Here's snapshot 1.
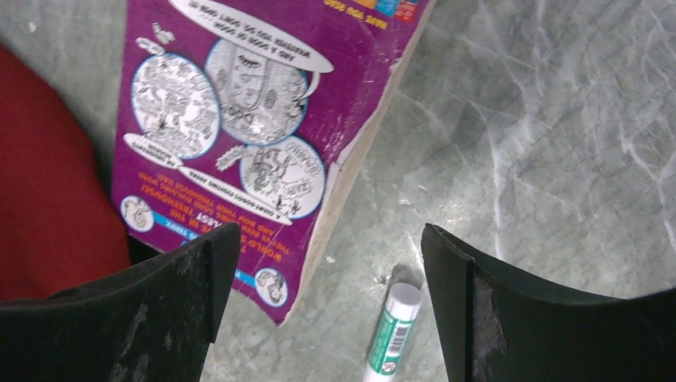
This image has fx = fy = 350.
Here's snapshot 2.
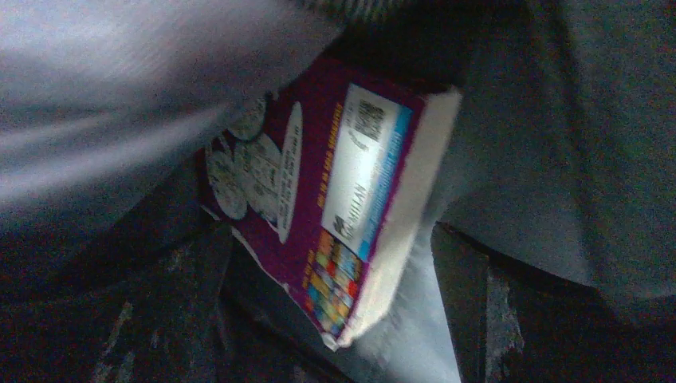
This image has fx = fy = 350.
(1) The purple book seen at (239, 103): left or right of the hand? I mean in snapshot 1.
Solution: Confirmed: left.
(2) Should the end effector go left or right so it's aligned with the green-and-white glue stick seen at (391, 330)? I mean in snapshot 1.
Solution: The green-and-white glue stick seen at (391, 330)? right.
